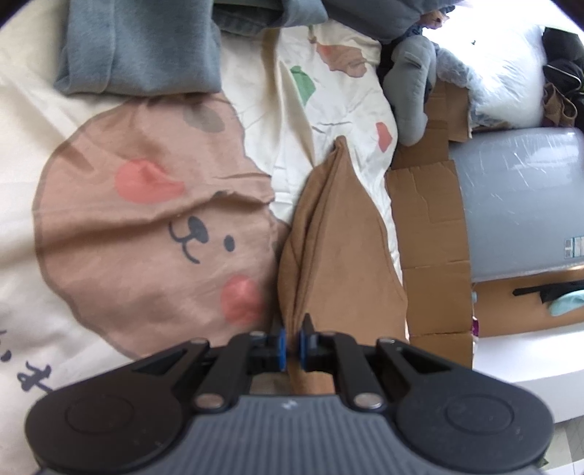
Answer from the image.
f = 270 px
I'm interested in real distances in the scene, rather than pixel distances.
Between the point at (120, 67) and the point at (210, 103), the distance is 8.4 cm.
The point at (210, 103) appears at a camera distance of 16.1 cm.
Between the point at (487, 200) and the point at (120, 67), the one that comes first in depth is the point at (120, 67).
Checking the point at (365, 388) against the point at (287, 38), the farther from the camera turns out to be the point at (287, 38).
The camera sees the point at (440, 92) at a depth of 57.8 cm.
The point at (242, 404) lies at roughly 5.5 cm from the camera.
